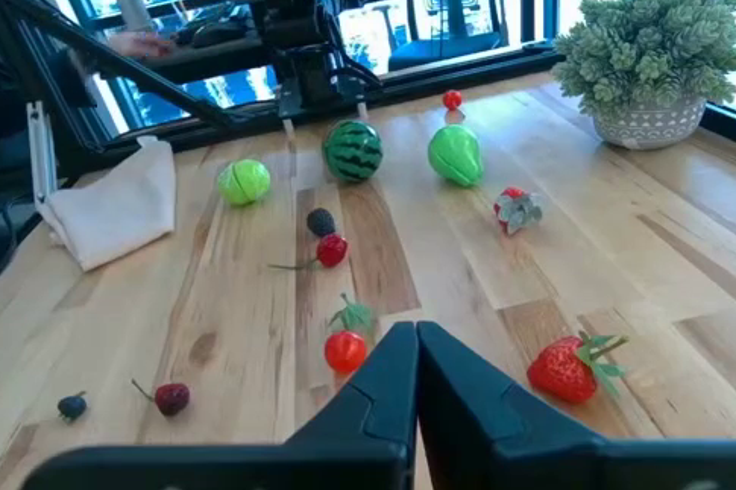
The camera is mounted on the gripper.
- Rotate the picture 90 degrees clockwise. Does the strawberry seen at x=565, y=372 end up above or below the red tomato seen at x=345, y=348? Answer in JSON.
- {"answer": "below"}
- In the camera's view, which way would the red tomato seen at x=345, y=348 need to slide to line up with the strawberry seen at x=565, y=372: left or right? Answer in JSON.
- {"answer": "right"}
